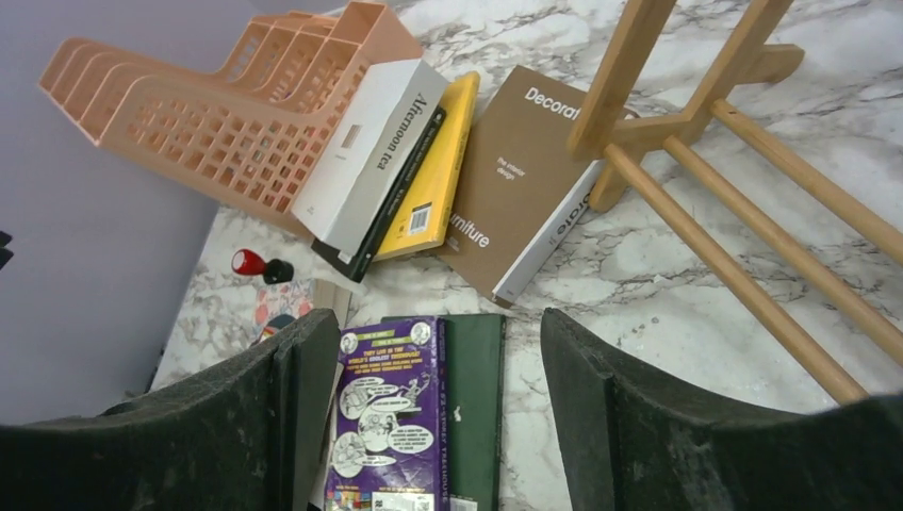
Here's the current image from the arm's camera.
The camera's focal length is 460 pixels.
The gripper backs away from the black book at (353,265) by moving to the right.
Relative to the gripper, the purple cartoon-cover book at (387,476) is on the left.
On the horizontal axis of the image, the gripper is positioned relative to the yellow book at (415,234) on the right.
